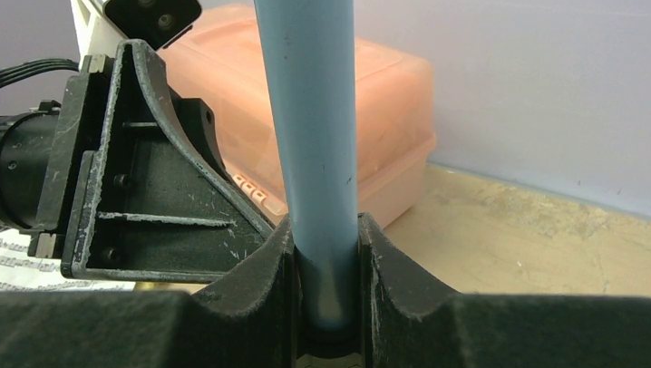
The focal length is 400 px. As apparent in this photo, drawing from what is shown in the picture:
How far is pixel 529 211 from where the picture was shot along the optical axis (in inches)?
20.57

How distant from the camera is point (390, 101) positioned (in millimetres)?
384

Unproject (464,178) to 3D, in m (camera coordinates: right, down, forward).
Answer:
(0.210, -0.009, 0.588)

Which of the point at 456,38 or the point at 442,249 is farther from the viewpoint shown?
the point at 456,38

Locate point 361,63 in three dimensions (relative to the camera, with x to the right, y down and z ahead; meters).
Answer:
(0.038, -0.128, 0.416)

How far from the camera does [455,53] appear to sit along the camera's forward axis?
1.742 ft

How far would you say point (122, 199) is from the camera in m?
0.159

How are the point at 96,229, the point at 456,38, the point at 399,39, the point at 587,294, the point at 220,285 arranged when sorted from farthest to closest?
the point at 399,39 → the point at 456,38 → the point at 587,294 → the point at 96,229 → the point at 220,285

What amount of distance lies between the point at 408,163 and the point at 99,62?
33.9 centimetres

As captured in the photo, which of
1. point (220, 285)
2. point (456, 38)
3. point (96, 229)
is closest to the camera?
point (220, 285)

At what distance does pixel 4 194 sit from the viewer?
6.72 inches

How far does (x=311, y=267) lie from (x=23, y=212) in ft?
0.472

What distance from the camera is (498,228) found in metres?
0.503

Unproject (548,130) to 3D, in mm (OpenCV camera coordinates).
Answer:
(303, -74, 526)

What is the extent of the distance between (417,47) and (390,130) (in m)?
0.217

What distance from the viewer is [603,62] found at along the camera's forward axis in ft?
1.482

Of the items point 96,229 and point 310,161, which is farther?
point 96,229

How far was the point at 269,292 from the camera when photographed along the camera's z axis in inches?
3.00

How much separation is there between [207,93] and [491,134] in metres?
0.398

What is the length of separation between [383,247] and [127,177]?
112 mm

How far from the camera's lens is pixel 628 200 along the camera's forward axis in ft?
1.713

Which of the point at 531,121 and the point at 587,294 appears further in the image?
the point at 531,121

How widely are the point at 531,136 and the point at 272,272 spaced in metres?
0.551
